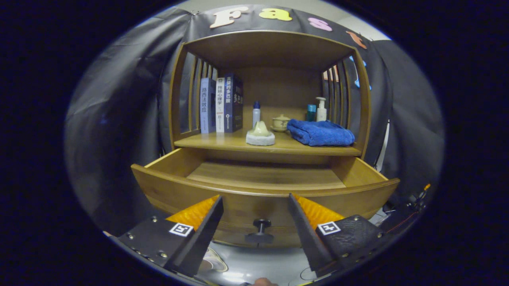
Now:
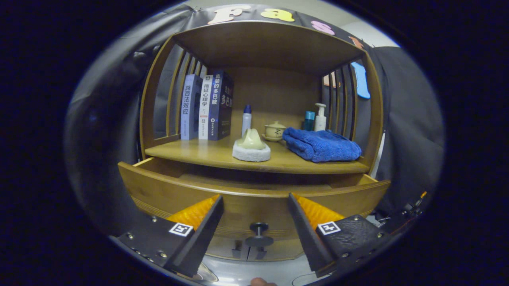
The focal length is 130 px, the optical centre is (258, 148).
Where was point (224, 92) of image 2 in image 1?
[235, 92]
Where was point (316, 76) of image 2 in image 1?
[317, 72]
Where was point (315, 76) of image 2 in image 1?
[315, 71]
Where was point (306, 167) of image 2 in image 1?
[303, 149]
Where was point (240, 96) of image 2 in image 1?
[249, 94]
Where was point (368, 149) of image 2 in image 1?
[360, 135]
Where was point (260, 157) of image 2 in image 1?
[267, 141]
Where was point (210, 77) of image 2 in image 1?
[222, 79]
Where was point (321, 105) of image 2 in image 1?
[321, 99]
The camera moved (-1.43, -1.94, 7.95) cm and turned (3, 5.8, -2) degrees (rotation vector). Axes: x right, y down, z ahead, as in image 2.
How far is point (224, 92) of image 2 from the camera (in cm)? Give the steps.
Same point in image 1: (235, 92)
Lens distortion: too large to triangulate
Depth by eye ≈ 40.8 cm
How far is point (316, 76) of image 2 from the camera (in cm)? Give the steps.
Same point in image 1: (317, 72)
Lens distortion: too large to triangulate
Depth by eye ≈ 50.1 cm
